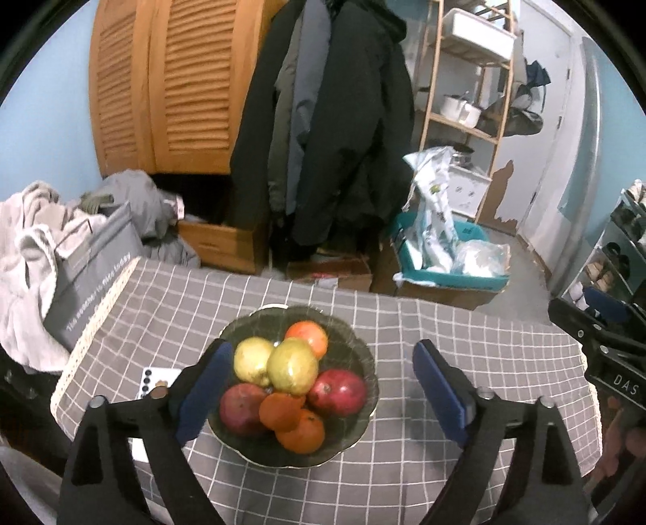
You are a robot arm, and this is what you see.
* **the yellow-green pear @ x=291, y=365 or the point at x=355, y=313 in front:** the yellow-green pear @ x=291, y=365
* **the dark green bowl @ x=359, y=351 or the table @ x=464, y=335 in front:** the dark green bowl
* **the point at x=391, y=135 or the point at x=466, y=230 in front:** the point at x=391, y=135
